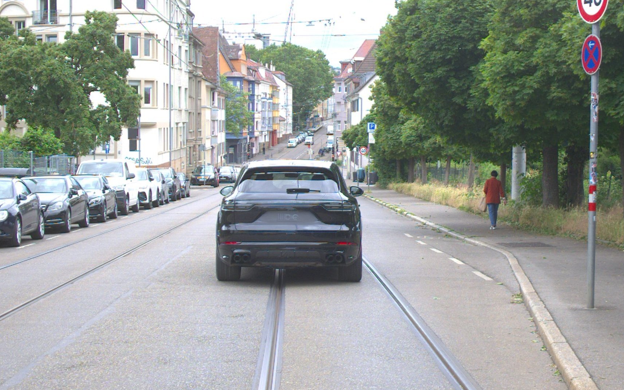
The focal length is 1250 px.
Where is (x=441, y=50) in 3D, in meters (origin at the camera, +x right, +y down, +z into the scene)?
(3.15, -3.48, 30.41)

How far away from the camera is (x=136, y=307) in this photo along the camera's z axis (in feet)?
46.3

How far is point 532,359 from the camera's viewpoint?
10700 millimetres

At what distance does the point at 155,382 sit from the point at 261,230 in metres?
6.73

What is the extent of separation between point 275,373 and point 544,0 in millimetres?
15413

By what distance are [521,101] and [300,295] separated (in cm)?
1037

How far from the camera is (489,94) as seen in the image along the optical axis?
29.4 metres

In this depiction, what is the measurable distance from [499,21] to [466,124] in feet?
16.3

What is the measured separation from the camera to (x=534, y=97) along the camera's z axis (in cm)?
2432

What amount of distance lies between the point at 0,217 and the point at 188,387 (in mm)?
16699

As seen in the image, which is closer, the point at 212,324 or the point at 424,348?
the point at 424,348

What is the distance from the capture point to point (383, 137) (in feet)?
247

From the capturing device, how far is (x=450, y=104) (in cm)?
3167

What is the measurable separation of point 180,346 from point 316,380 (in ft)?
6.76

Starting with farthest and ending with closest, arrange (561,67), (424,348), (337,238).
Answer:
1. (561,67)
2. (337,238)
3. (424,348)

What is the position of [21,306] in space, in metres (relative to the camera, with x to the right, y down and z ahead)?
(-3.29, 1.26, 14.19)

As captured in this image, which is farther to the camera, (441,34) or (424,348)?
(441,34)

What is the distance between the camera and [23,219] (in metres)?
25.2

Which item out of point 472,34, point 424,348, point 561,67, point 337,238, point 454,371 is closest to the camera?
point 454,371

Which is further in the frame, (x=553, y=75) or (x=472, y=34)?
(x=472, y=34)

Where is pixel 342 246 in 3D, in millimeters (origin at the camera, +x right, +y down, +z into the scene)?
(393, 649, 16026)

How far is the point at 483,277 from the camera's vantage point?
1872cm

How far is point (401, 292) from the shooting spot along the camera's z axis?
1614cm
